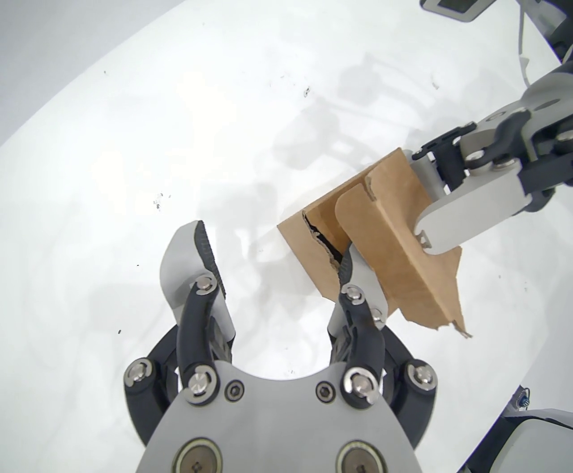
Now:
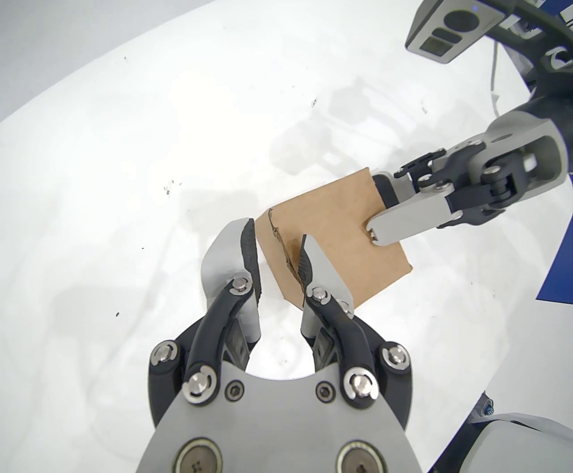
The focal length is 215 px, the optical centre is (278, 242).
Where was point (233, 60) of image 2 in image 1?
[226, 52]
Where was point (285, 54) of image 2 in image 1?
[283, 38]
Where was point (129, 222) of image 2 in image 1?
[135, 235]
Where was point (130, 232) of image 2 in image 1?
[137, 245]
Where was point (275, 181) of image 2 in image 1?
[281, 178]
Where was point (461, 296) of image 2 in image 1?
[496, 287]
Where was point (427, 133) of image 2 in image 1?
[449, 108]
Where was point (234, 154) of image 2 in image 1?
[235, 154]
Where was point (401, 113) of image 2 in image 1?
[418, 89]
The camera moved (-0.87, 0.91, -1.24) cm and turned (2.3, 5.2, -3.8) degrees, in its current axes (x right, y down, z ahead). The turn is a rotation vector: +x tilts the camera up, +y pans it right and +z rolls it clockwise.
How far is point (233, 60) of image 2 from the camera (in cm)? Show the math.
In image 1: (226, 52)
Lens distortion: too large to triangulate
Estimated depth ≈ 20.8 cm
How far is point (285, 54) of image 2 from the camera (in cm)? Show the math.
In image 1: (283, 38)
Lens distortion: too large to triangulate
Estimated depth ≈ 22.3 cm
